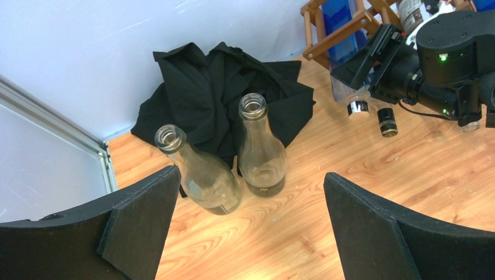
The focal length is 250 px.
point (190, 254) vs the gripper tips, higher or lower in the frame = lower
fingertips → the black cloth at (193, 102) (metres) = 0.367
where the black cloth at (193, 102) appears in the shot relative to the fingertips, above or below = above
